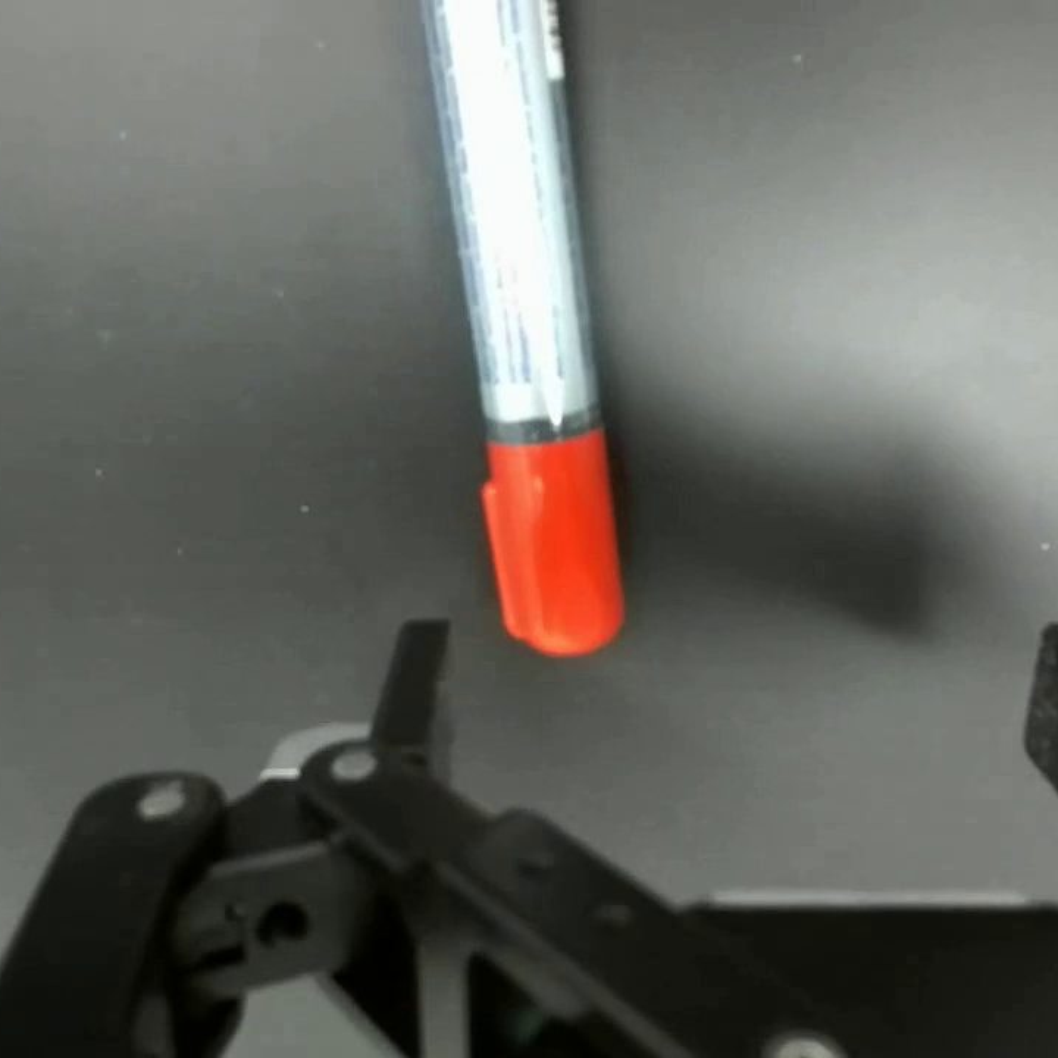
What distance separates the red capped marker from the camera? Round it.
6 inches

